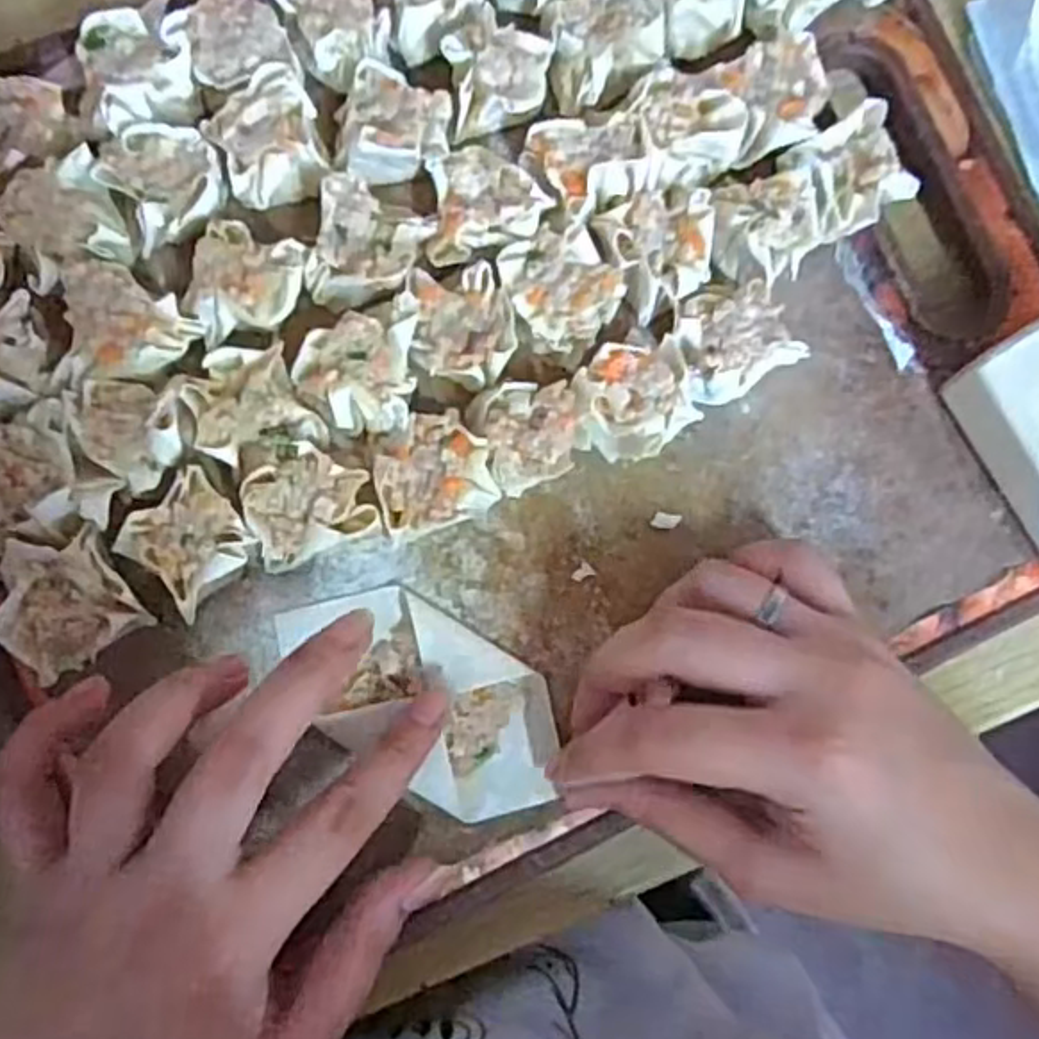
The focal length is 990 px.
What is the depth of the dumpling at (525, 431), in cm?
30.7
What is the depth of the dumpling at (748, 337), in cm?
31.6
